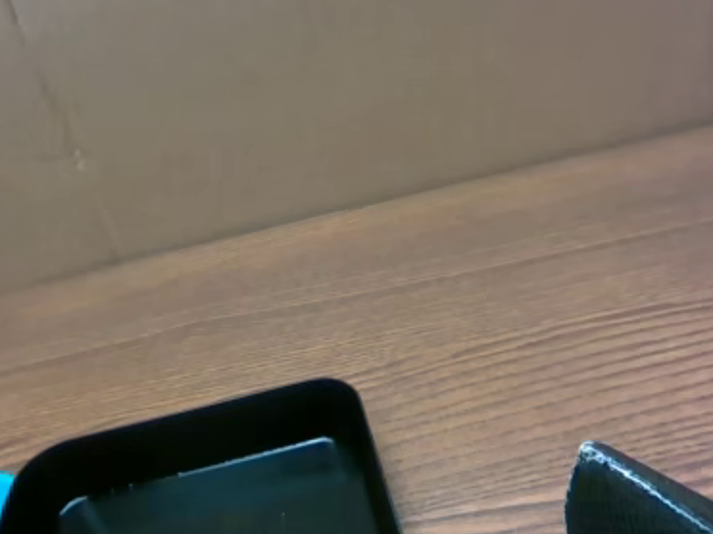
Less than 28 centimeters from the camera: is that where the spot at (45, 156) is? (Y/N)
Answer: N.
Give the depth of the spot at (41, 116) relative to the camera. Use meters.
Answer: Around 0.530 meters.
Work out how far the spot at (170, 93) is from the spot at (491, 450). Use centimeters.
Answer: Around 40.2 centimeters.
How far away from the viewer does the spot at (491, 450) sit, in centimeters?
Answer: Around 33.1 centimeters.
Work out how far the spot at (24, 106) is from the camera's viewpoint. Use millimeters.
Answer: Around 523 millimeters.
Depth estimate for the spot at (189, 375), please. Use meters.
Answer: Around 0.430 meters.
